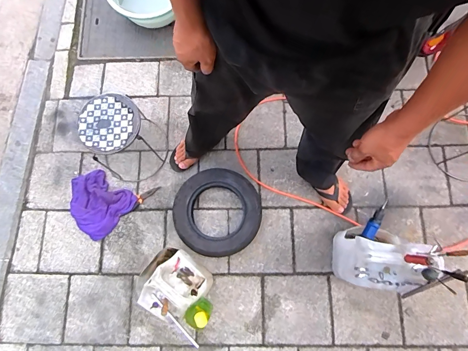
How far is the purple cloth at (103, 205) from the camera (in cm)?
125.3
